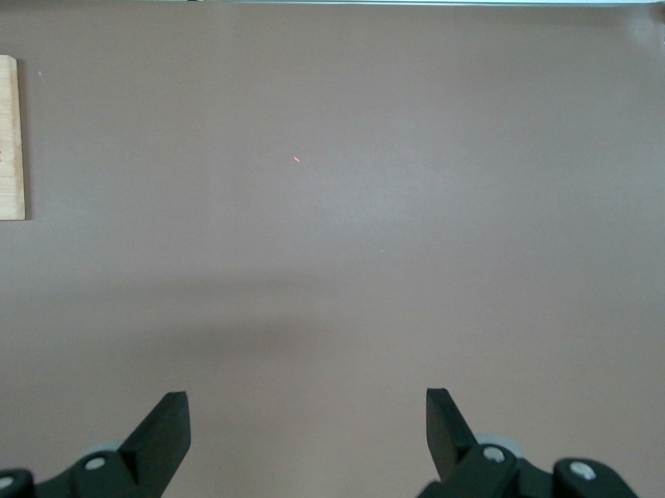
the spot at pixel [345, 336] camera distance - 0.64 metres
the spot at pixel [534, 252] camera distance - 0.65 metres
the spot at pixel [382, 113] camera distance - 0.62 metres
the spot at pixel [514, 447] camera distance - 0.67 metres
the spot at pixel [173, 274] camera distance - 0.62 metres
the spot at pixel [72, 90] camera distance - 0.60 metres
